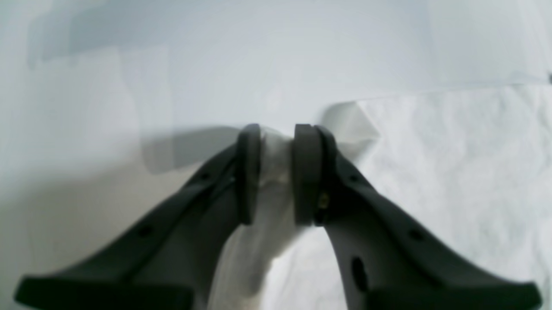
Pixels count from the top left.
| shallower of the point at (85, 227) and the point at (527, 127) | point at (85, 227) |
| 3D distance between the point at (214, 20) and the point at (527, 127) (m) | 0.214 |
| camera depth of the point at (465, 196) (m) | 0.142 |
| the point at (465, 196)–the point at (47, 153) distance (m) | 0.227 |
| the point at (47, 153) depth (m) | 0.109 |
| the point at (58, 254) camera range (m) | 0.107 |
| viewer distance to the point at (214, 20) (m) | 0.130 |
